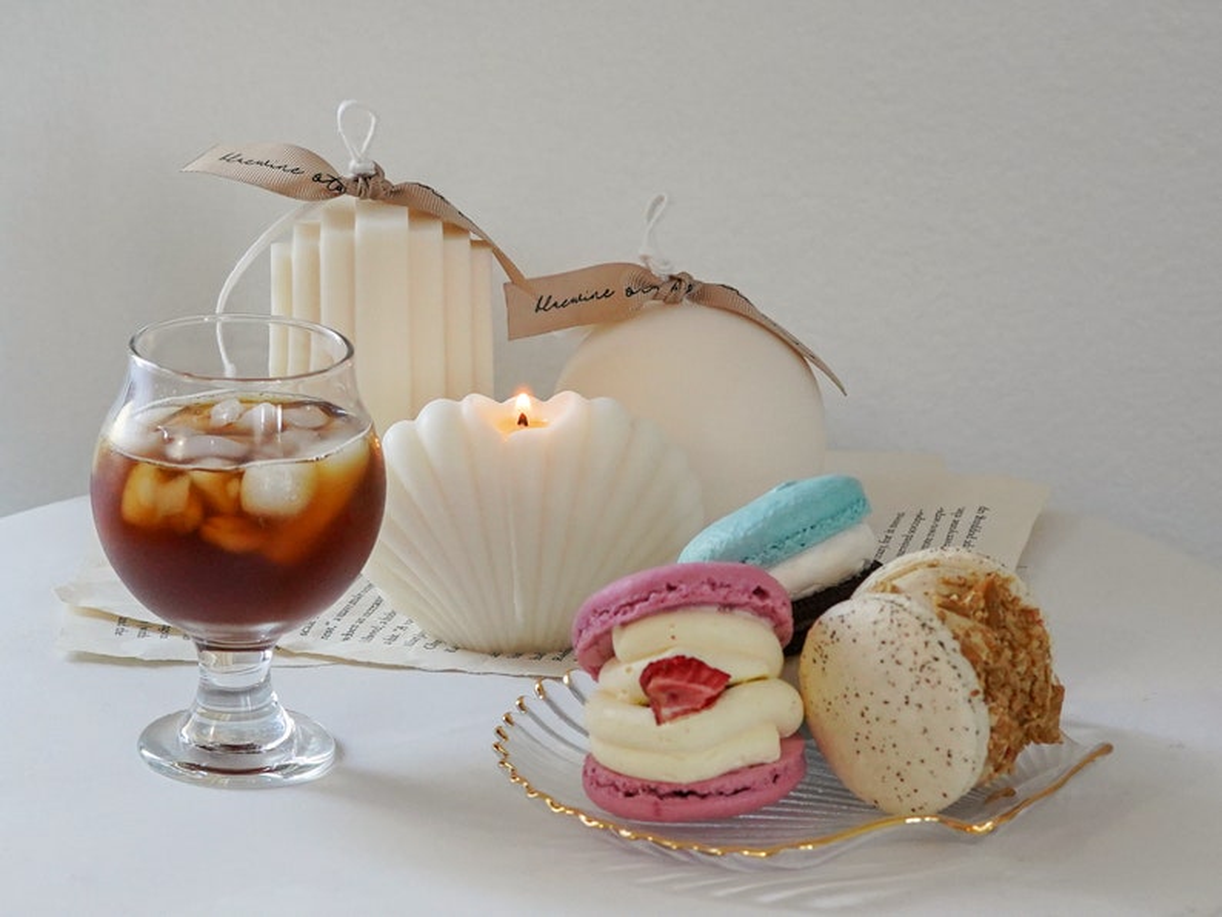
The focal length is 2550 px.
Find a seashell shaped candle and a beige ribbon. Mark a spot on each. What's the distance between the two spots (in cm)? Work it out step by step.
Seashell shaped candle: pixel (524, 516), depth ≈ 62.6 cm
Beige ribbon: pixel (625, 300), depth ≈ 68.7 cm
Gap in the image plane ≈ 6.2 cm
Depth gap = 68.7 − 62.6 = 6.1 cm
Distance = √(gap in the image plane² + depth gap²) = √(6.2² + 6.1²) = 8.7 cm
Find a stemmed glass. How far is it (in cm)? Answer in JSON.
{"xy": [239, 522], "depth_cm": 54.0}
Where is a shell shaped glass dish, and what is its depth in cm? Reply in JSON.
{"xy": [770, 828], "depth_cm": 53.0}
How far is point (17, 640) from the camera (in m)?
0.626
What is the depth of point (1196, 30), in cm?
84.7
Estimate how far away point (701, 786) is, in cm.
52.3
